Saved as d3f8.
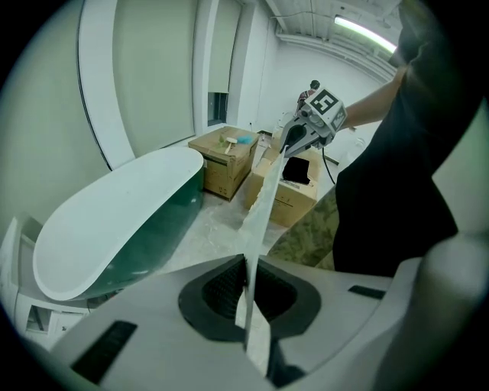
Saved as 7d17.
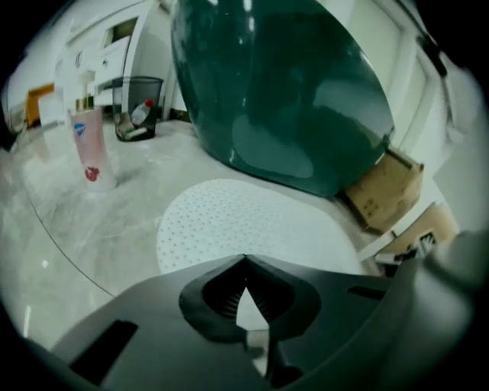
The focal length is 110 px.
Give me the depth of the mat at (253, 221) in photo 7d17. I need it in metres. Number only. 0.315
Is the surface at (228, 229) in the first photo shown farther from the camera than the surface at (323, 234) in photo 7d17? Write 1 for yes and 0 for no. 1
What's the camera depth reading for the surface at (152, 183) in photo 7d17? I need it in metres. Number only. 0.271
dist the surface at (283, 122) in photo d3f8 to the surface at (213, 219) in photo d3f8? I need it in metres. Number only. 3.151
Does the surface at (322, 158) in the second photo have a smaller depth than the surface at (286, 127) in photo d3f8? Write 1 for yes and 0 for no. 0
